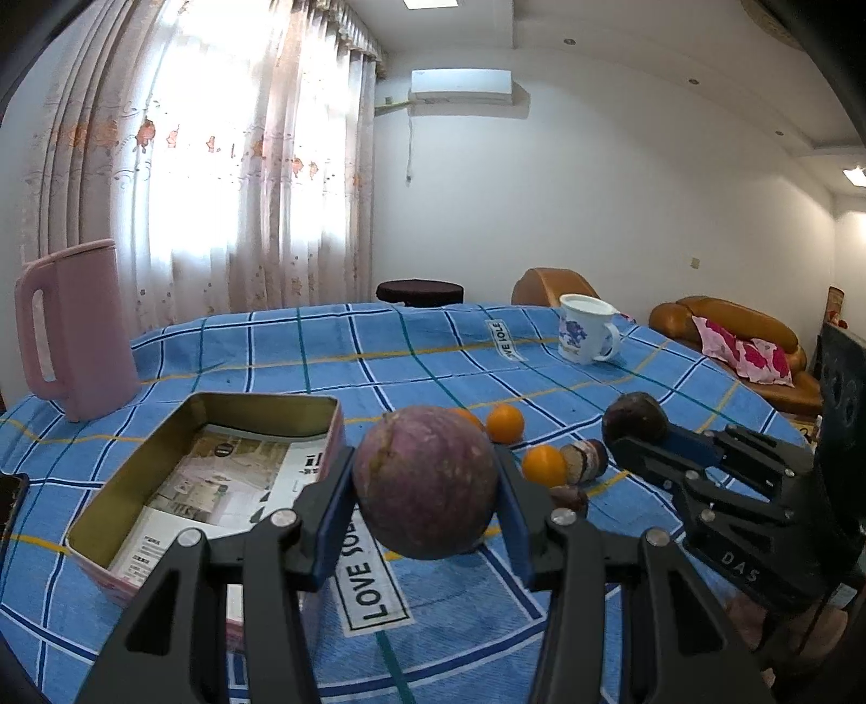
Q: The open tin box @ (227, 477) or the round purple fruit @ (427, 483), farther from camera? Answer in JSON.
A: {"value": "open tin box"}
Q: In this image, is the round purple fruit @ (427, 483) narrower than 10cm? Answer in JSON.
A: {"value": true}
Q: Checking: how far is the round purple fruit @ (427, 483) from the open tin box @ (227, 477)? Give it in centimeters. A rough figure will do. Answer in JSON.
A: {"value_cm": 22}
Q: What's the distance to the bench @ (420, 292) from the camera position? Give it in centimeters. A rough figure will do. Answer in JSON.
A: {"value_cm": 213}
